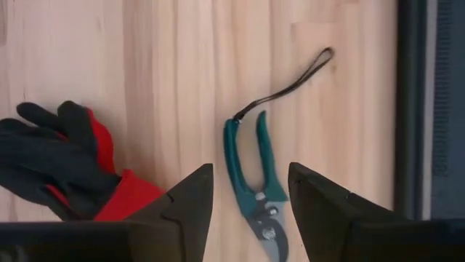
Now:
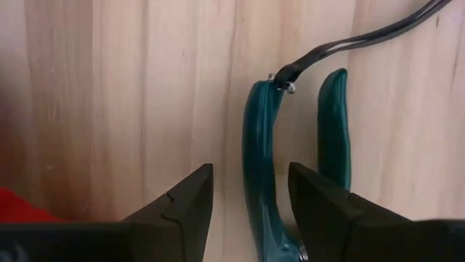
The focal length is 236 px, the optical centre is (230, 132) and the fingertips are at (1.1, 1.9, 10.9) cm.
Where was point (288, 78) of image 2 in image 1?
[238, 118]
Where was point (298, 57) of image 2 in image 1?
[244, 104]
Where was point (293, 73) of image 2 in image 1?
[241, 115]
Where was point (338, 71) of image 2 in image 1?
[262, 112]
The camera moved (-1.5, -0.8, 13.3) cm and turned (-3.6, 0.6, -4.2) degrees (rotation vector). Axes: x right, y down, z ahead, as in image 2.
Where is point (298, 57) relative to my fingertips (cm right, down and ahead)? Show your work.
Same point in image 1: (244, 104)
Lens distortion: small
Without the rotation = (244, 104) rotated by (3.6, -0.6, 4.2) degrees = (244, 90)
Parallax in x = 244 - 298 = -54 px
Pixels from centre = 244 - 230 = 14 px
Depth = (focal length · move right - pixels from centre · move ahead) / parallax = (236 · (-1.5) - 14 · 13.3) / (-54) = (-354 - 186.2) / (-54) = -540.2 / (-54) = 10.0 cm
Right of the camera = (x - centre x) · depth / focal length = (298 - 230) · 10.0 / 236 = 2.9 cm
Down from the camera = (y - centre y) · depth / focal length = (57 - 132) · 10.0 / 236 = -3.2 cm
From the fingertips = (right, down, depth) - fingertips = (2.9, -3.2, 10.0) - (1.1, 1.9, 10.9) = (1.8, -5.1, -0.9) cm
If I closed now, would that point be between the fingertips? no
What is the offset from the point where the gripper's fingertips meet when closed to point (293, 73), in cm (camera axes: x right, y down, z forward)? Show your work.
Same point in image 1: (241, 115)
Lens distortion: small
Without the rotation = (241, 115) rotated by (3.6, -0.6, 4.2) degrees = (240, 101)
Parallax in x = 240 - 293 = -53 px
Pixels from centre = 240 - 230 = 10 px
Depth = (focal length · move right - pixels from centre · move ahead) / parallax = (236 · (-1.5) - 10 · 13.3) / (-53) = (-354 - 133) / (-53) = -487 / (-53) = 9.2 cm
Right of the camera = (x - centre x) · depth / focal length = (293 - 230) · 9.2 / 236 = 2.5 cm
Down from the camera = (y - centre y) · depth / focal length = (73 - 132) · 9.2 / 236 = -2.3 cm
From the fingertips = (right, down, depth) - fingertips = (2.5, -2.3, 9.2) - (1.1, 1.9, 10.9) = (1.4, -4.2, -1.7) cm
If I closed now, would that point be between the fingertips? no
